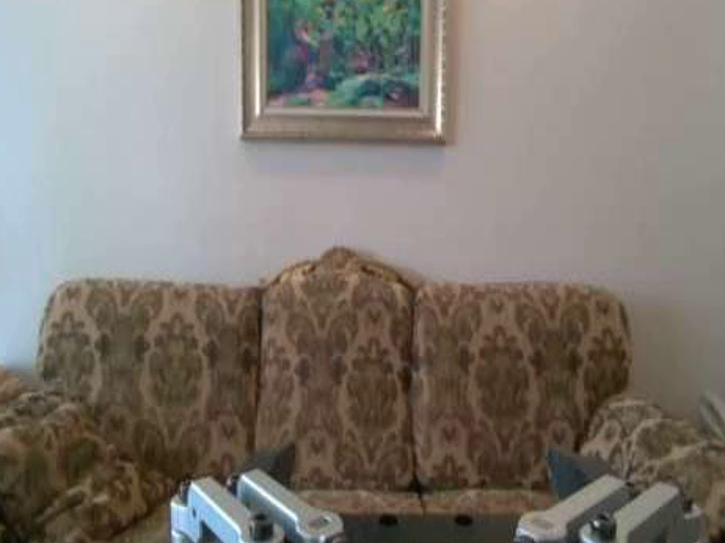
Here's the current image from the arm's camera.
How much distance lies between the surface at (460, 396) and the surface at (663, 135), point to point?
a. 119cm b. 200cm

a

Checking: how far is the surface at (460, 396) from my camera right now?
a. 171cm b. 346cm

a

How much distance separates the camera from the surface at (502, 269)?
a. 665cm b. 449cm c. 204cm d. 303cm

c

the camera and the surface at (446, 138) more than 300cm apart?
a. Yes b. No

b

